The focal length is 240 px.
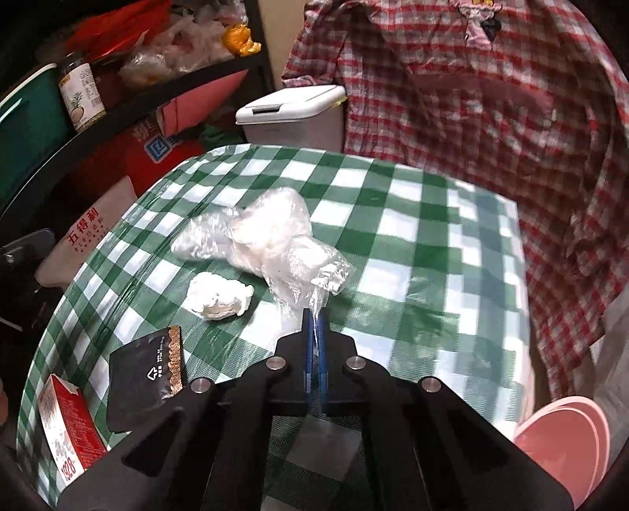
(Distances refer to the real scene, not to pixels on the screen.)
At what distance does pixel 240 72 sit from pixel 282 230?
1.916 feet

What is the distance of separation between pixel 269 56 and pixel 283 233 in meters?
0.65

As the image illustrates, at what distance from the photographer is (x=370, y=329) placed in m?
0.14

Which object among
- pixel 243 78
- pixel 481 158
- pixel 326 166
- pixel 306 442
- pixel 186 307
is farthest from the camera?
pixel 243 78

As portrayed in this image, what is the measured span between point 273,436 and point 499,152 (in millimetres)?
520

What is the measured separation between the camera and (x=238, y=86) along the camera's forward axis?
524 millimetres

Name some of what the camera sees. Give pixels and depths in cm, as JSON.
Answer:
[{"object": "tissue wad", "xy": [217, 296], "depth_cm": 14.2}, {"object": "plastic bag", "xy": [271, 236], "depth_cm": 14.9}]

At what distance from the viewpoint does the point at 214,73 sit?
0.38 m

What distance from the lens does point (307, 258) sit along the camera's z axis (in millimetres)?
137

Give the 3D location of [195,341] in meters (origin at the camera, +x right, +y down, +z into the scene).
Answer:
(-0.083, 0.059, 0.147)

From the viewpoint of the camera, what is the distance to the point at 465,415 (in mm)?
49

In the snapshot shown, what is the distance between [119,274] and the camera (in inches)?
7.83

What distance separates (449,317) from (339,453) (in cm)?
10.5

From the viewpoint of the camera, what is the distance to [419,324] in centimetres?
13.6

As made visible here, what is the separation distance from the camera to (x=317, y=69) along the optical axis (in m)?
0.47

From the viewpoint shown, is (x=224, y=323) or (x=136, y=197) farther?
(x=136, y=197)

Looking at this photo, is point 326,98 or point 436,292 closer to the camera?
point 436,292

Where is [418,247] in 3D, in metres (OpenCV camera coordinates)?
(0.080, -0.008, 0.176)
